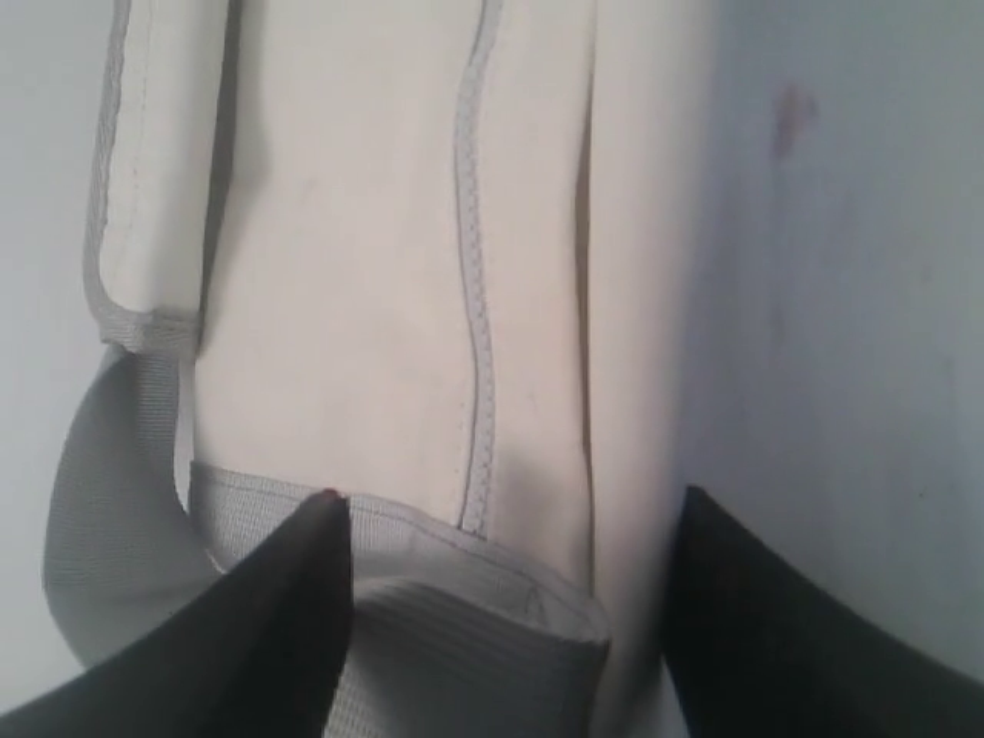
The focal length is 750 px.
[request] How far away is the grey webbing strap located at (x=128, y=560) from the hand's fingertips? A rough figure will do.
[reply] 3 in.
